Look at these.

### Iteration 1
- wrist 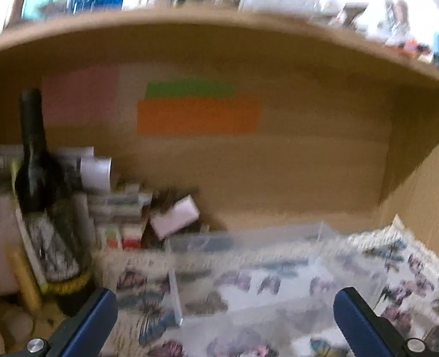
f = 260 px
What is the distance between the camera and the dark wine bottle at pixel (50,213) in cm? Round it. approx. 24 centimeters
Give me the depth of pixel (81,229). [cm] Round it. approx. 30 centimeters
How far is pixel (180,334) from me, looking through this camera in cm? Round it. approx. 26 centimeters

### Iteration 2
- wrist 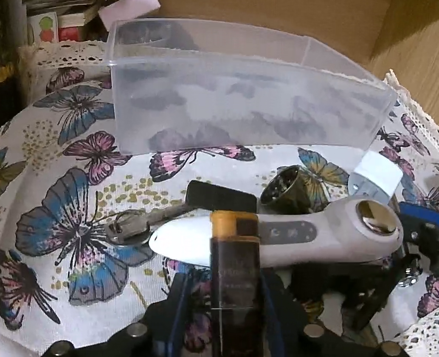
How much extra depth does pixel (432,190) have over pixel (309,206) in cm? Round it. approx. 6 centimeters
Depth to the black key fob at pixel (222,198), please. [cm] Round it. approx. 16 centimeters
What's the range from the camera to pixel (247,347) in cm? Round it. approx. 9 centimeters
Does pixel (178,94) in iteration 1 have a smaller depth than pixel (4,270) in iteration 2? no
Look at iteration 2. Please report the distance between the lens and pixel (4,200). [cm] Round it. approx. 13 centimeters

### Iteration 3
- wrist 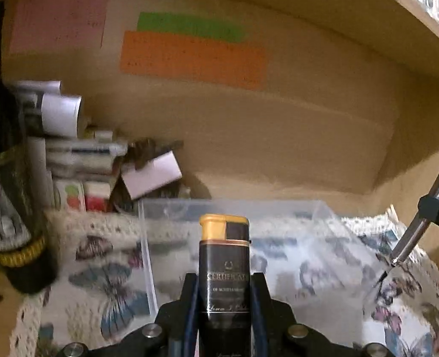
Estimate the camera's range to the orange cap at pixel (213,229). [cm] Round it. approx. 11 centimeters
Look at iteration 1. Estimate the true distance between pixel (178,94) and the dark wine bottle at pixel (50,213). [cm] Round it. approx. 27 centimeters
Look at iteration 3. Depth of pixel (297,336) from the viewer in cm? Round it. approx. 7 centimeters
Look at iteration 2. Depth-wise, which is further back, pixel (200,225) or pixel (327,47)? pixel (327,47)
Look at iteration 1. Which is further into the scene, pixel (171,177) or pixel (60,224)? pixel (171,177)
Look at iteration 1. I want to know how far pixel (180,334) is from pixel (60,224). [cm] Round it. approx. 19 centimeters
